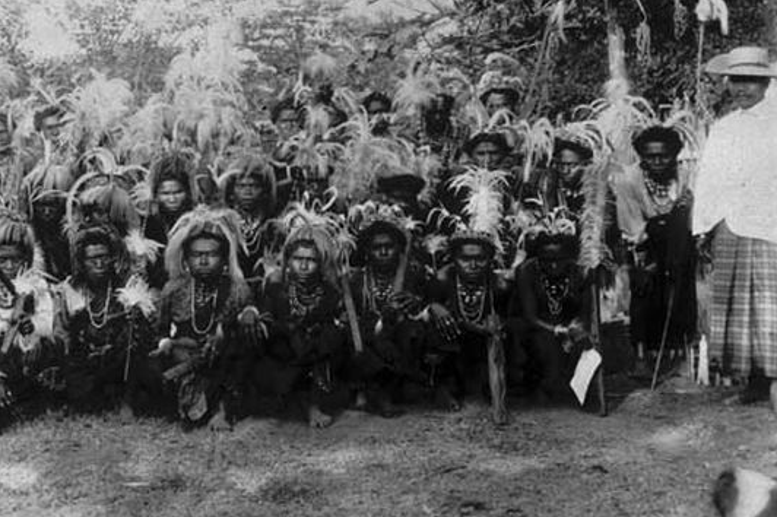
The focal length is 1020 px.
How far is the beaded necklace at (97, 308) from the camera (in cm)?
582.0
